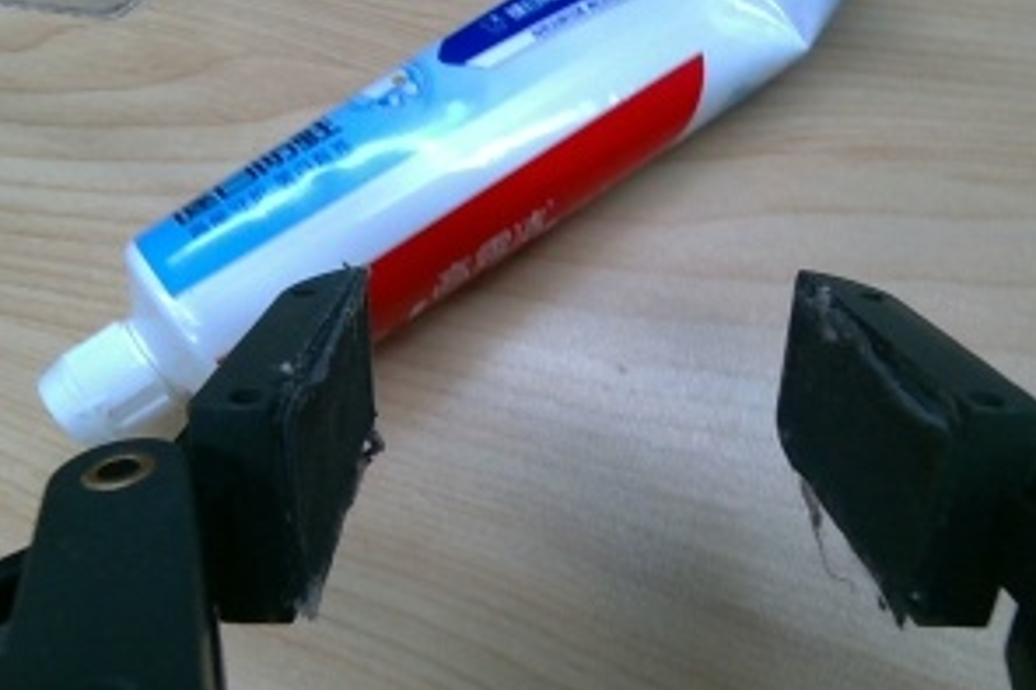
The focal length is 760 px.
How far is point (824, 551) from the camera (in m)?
0.127
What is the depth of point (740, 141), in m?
0.169
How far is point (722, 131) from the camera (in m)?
0.171
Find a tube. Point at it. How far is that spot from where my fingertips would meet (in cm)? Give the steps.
Where the fingertips would meet: at (576, 356), depth ≈ 11.2 cm
Tube: at (439, 169), depth ≈ 13.4 cm
Forward = object depth − fingertip depth = 13.4 − 11.2 = 2.2 cm
Right of the fingertips ≈ -2.2 cm
Down from the fingertips ≈ -3.1 cm
Distance = √(forward² + right² + down²) = √(2.2² + (-2.2)² + (-3.1)²) = 4.4 cm
